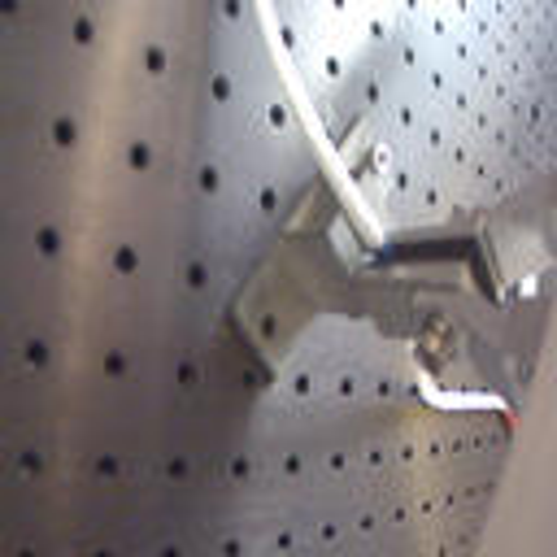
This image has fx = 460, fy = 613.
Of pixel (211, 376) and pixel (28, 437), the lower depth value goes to pixel (28, 437).
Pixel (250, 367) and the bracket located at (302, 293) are 2.8 centimetres apart.
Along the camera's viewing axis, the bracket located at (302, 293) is 16.7 centimetres out.
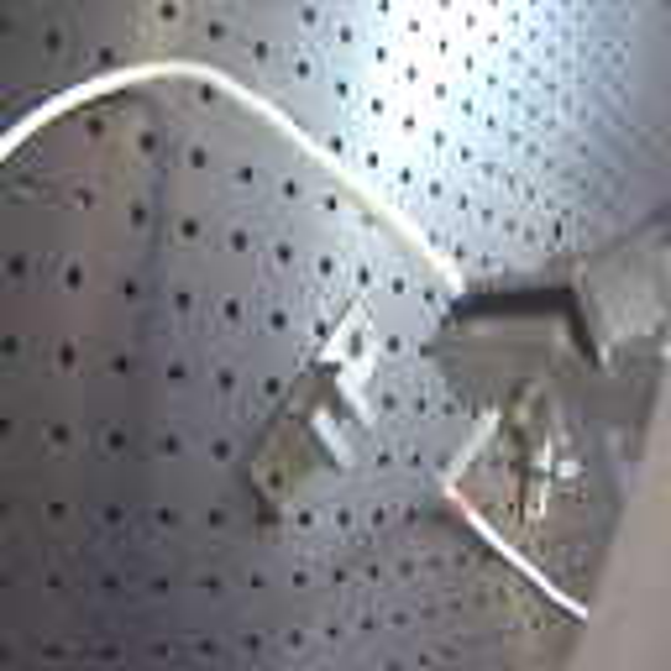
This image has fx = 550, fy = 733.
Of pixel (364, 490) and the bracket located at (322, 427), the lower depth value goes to the bracket located at (322, 427).
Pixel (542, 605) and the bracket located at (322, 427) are 26.7 centimetres apart.
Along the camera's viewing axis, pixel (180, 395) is 23.8 centimetres out.
